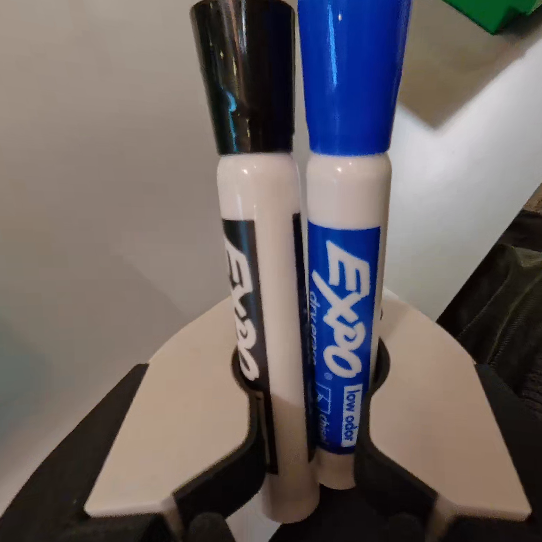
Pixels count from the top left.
**Question:** The surface at <117, 260> is further than the surface at <38, 479> by how much in millimeters?
**Answer:** 151 millimeters

**Question:** The surface at <192, 149> is further than the surface at <121, 413> by how much in millimeters?
**Answer:** 180 millimeters

**Question:** The surface at <112, 97> is further than the surface at <236, 40> by how much in millimeters?
**Answer:** 206 millimeters

**Question:** Camera-to-surface at <375, 285> range in millimeters?
**Answer:** 80 millimeters

**Question:** How far off is the surface at <192, 149> from the surface at <375, 285> in millimeters?
**Answer:** 208 millimeters

**Question:** how far away is the surface at <117, 260> from the surface at <38, 479>
Answer in millimeters.
**Answer:** 162 millimeters

